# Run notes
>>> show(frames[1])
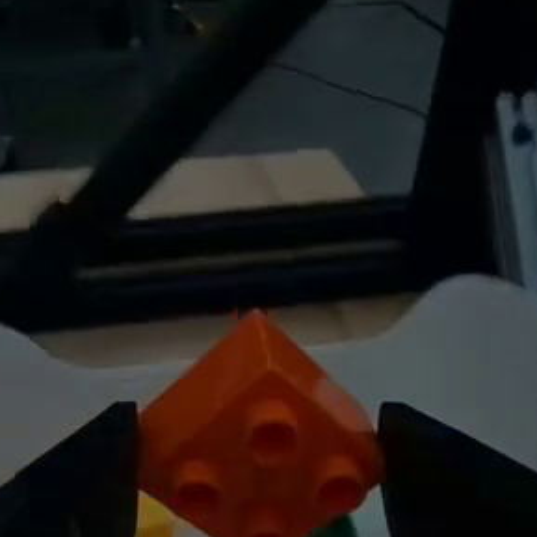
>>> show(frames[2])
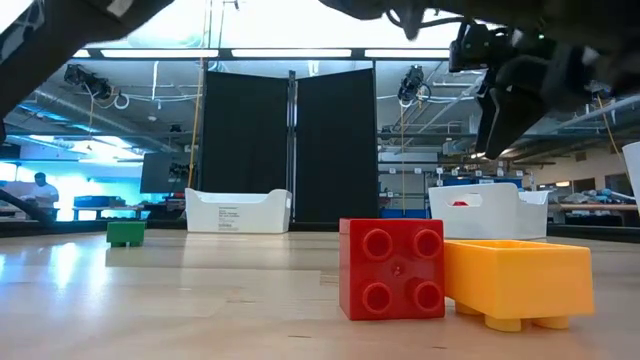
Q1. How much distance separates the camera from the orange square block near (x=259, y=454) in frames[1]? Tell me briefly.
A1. The distance from the camera to the orange square block near (x=259, y=454) in frames[1] is 94mm.

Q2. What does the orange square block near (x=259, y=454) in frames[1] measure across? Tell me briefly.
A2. The width of the orange square block near (x=259, y=454) in frames[1] is 35mm.

